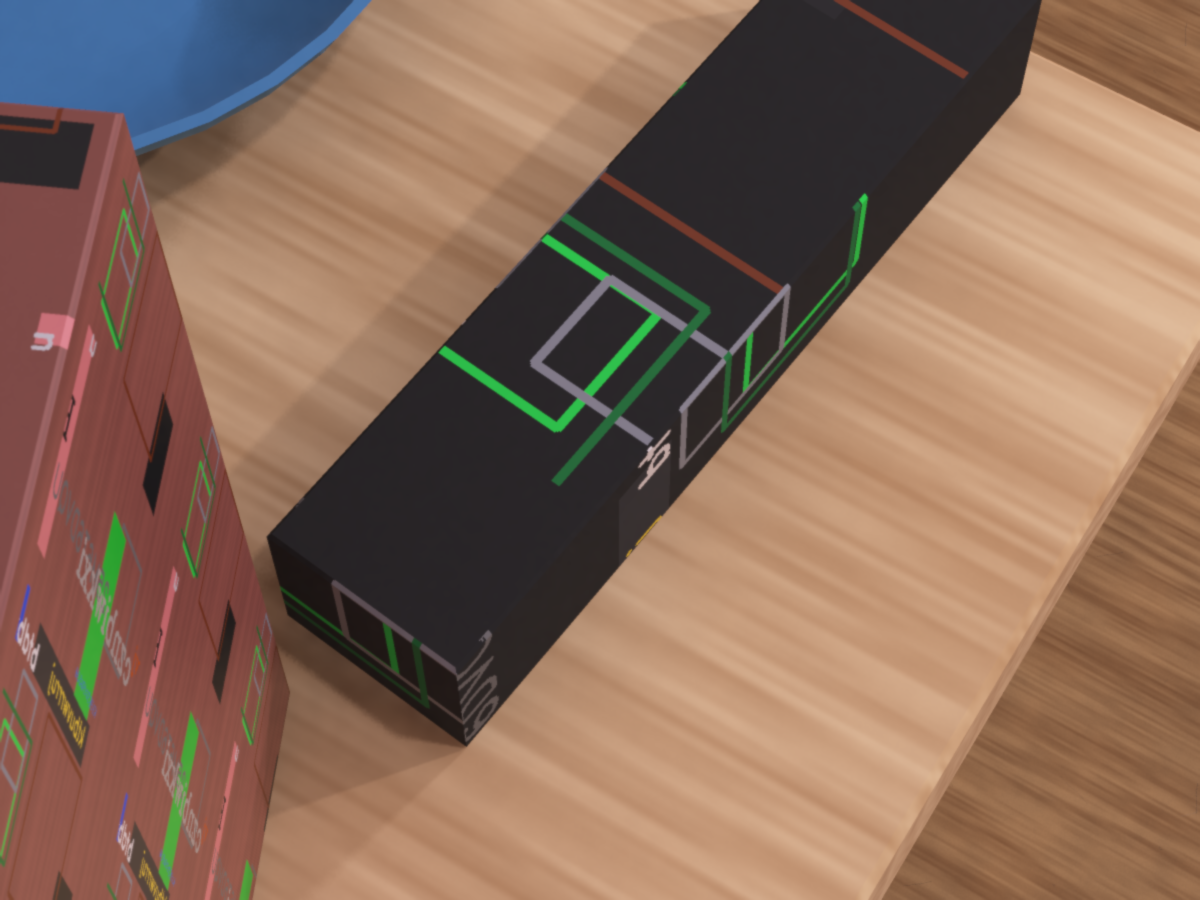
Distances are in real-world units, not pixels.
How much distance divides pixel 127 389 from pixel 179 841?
0.317ft

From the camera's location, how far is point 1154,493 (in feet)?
5.169

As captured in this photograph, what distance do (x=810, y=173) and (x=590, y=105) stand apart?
0.237 ft

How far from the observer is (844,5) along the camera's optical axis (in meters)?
0.553

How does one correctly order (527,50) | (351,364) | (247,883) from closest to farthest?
(247,883) → (351,364) → (527,50)

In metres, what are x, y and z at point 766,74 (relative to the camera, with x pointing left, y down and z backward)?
(-0.034, -0.077, -0.545)

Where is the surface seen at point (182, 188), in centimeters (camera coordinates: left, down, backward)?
(9.0, -5.7, -57.8)

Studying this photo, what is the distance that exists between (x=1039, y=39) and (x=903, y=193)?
1214mm

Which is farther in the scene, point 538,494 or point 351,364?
point 351,364

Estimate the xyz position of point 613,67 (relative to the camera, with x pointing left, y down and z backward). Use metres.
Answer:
(-0.003, -0.085, -0.592)

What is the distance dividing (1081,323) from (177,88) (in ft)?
0.657

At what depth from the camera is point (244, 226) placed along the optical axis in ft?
1.880

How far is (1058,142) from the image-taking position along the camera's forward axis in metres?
0.582

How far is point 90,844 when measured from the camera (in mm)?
369

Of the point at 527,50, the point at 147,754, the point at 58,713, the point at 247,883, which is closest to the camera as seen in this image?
the point at 58,713

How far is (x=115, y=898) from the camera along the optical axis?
388 millimetres

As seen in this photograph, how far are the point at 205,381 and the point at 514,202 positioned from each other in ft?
0.254

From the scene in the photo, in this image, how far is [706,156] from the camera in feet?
1.757

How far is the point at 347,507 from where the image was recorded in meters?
0.500

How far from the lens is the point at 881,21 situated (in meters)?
0.551

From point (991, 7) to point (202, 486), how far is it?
0.715ft
